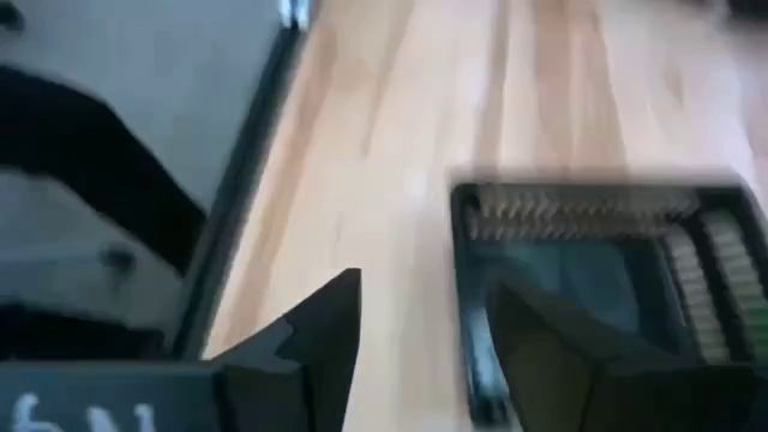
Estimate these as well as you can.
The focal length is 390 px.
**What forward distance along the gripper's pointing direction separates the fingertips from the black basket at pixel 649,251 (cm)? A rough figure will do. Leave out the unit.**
12

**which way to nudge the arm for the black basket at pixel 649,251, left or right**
right

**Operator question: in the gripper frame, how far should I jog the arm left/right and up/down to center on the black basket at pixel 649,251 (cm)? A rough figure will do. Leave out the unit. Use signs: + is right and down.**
(15, 5)

